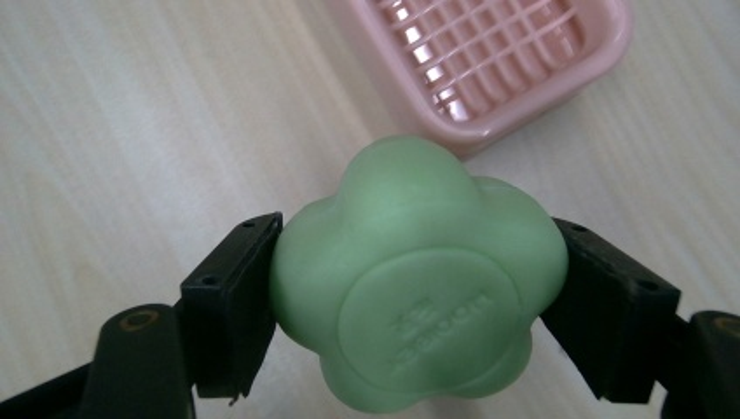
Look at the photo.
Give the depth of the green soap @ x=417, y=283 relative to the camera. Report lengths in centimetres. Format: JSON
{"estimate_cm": 6.6}
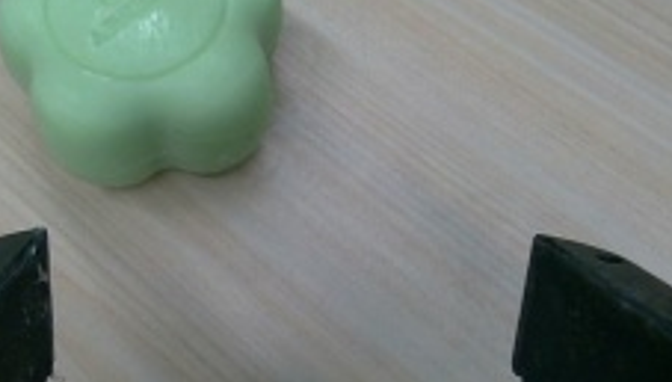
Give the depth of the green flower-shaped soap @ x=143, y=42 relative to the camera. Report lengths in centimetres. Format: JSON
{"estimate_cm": 13.0}
